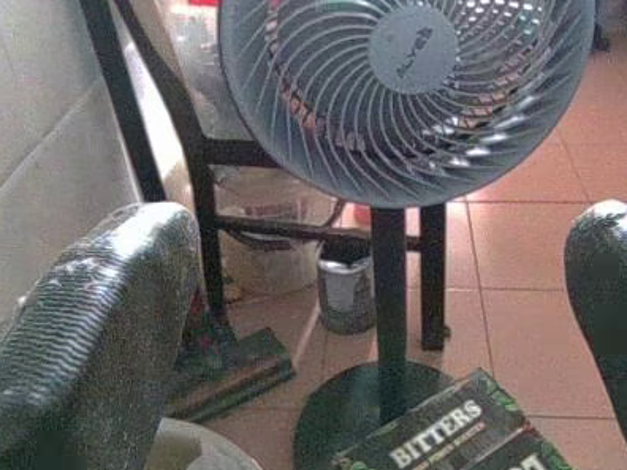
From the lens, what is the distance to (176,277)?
95 millimetres

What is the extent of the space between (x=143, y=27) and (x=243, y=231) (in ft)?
1.184

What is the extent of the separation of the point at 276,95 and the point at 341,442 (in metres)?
0.650

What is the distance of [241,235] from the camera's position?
1099 mm

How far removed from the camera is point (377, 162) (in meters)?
0.470

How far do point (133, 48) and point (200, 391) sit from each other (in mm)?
519

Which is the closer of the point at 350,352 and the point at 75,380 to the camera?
the point at 75,380

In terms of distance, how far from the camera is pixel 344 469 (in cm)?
79.2

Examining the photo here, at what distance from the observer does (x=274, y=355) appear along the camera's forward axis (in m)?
1.073

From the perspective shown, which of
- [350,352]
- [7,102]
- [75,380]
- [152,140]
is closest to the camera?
[75,380]

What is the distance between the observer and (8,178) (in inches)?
26.96

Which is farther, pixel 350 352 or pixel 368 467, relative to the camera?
pixel 350 352

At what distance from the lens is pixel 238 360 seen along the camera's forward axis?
107.1 cm

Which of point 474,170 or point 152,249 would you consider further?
point 474,170

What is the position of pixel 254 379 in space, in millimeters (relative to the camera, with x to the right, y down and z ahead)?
(-92, 228, 1049)

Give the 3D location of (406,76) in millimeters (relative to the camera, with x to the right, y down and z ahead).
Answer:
(63, -106, 430)

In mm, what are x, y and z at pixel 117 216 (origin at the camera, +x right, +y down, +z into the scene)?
(-28, -3, 94)

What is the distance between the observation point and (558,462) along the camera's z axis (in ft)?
2.528

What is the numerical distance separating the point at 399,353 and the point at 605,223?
2.468 ft

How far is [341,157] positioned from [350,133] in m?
0.019

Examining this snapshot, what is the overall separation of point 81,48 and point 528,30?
593 mm

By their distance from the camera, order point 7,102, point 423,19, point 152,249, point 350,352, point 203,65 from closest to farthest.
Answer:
point 152,249 < point 423,19 < point 7,102 < point 203,65 < point 350,352

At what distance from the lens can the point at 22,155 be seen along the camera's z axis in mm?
706
